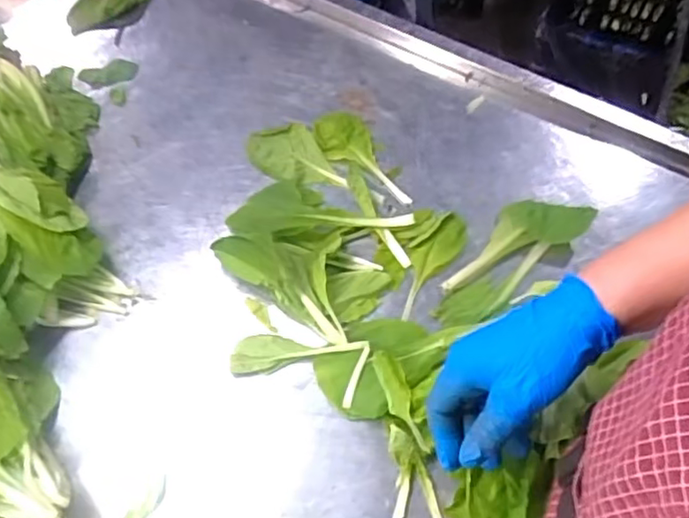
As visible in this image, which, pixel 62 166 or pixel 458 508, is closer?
pixel 458 508

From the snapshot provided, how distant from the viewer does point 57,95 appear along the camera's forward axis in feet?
2.097

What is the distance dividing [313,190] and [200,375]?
0.197 m

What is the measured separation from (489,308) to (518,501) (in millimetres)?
163

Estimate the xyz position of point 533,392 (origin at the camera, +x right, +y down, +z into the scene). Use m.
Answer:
(0.117, 0.083, 0.389)

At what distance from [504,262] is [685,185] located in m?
0.192

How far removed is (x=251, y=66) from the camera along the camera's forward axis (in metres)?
0.654

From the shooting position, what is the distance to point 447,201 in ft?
1.924

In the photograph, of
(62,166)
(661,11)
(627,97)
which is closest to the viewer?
(62,166)

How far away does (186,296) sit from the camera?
55.2cm

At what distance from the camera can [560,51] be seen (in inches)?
52.63

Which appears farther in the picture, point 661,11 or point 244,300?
point 661,11

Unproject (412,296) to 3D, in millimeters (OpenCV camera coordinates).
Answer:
(60, 33, 560)

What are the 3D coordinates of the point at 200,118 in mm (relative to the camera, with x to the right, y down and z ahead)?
(-142, -140, 635)

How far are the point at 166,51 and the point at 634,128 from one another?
46.8 cm

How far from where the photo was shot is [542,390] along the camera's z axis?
388 millimetres

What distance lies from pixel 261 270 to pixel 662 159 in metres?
0.391

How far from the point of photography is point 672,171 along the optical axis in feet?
1.968

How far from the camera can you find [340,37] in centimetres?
66.7

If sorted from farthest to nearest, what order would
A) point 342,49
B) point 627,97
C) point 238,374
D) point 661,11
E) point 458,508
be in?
point 627,97 > point 661,11 > point 342,49 > point 238,374 > point 458,508

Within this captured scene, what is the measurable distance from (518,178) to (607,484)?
38.1cm

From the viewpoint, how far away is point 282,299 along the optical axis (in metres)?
0.537

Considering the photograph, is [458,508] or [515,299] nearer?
[458,508]
